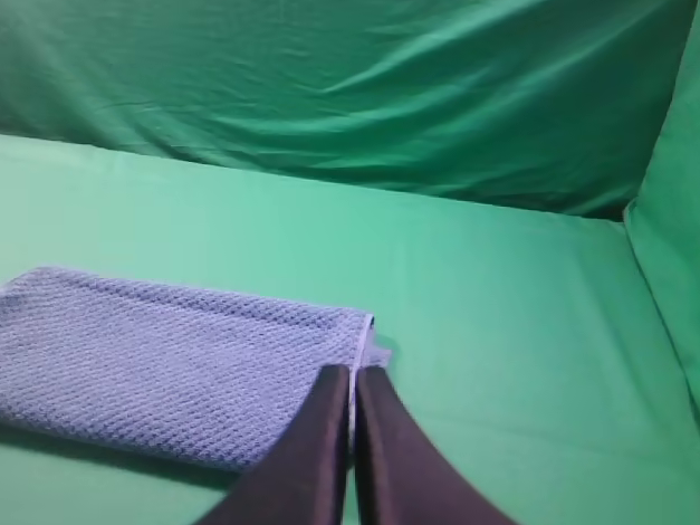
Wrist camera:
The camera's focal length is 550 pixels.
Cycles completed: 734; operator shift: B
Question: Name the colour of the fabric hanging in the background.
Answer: Green

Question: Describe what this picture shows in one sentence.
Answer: A folded purple towel lies on a green-covered surface with green fabric hanging behind it, and dark gripper fingers reach in from the bottom edge.

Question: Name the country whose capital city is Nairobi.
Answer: Nairobi is the capital of Kenya.

Question: How far from the camera would you say the towel located at (161, 362) is? In inches, please.
Answer: 21.2

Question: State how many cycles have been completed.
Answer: 734 cycles

Question: For this photo, is the spot at pixel (94, 134) or the spot at pixel (470, 83) closer to the camera?
Answer: spot at pixel (470, 83)

Question: How far away from the viewer does the spot at pixel (117, 257) sit? In inches, please.
Answer: 27.1

